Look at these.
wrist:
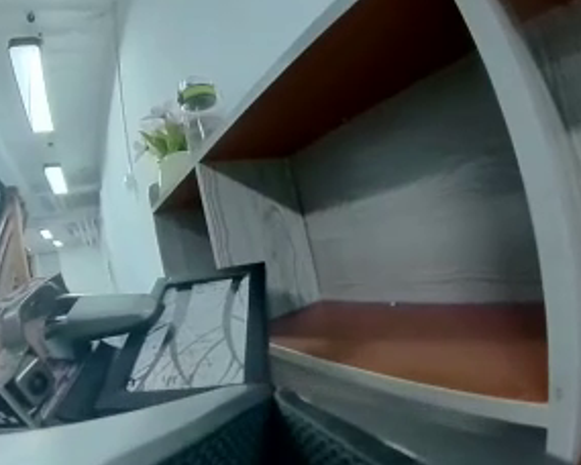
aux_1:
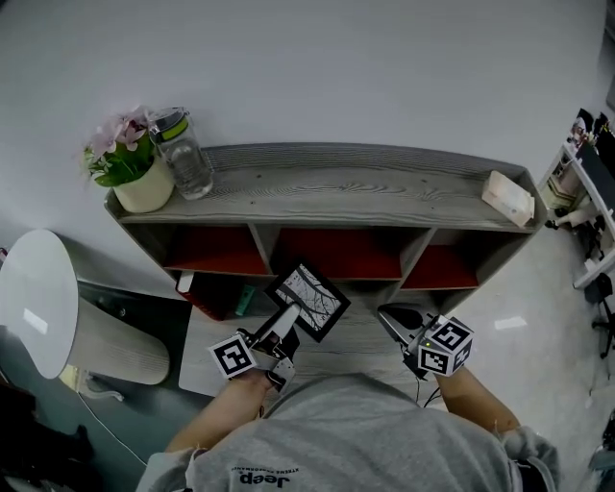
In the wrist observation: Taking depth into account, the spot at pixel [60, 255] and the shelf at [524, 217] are 195 inches apart.
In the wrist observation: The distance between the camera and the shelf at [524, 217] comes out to 8 inches.
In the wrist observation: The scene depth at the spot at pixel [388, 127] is 11 inches.
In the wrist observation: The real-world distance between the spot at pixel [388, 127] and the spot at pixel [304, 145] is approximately 5 inches.
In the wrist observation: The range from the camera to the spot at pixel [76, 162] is 131 inches.
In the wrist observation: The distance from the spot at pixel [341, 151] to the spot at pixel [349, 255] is 5 inches.
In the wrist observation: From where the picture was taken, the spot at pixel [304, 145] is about 15 inches away.
